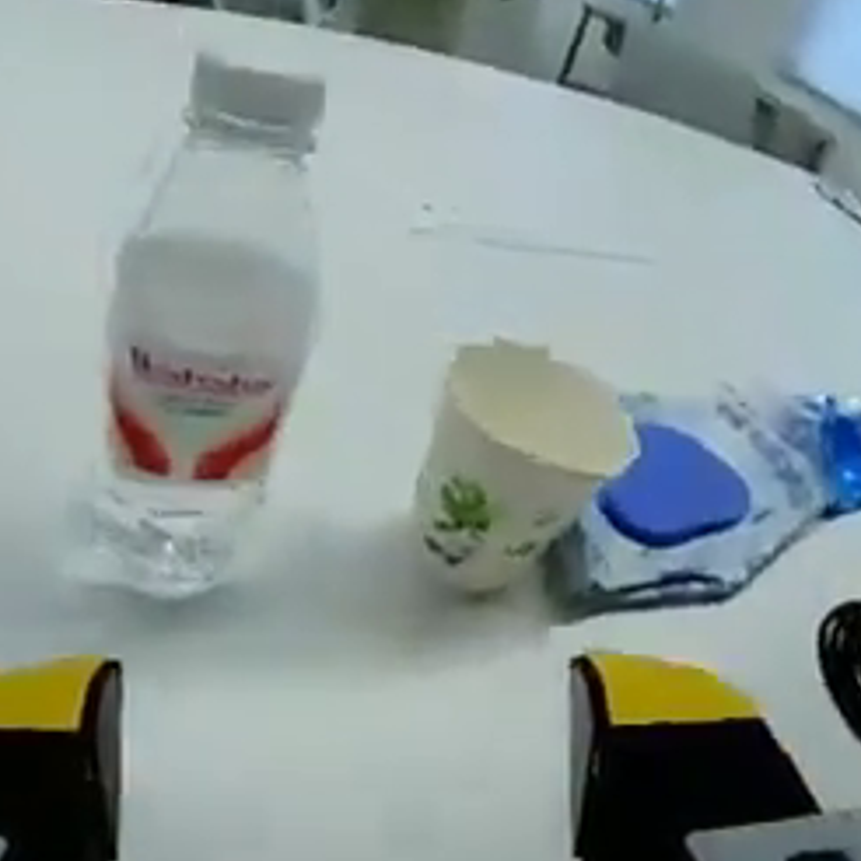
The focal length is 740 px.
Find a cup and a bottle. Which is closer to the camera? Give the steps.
Cup: at (512, 463), depth: about 23.1 cm
Bottle: at (197, 348), depth: about 17.3 cm
Compare the depths: 17.3 < 23.1
Answer: bottle
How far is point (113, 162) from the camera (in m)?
0.48
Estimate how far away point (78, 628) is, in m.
0.21
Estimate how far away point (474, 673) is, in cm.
24.2
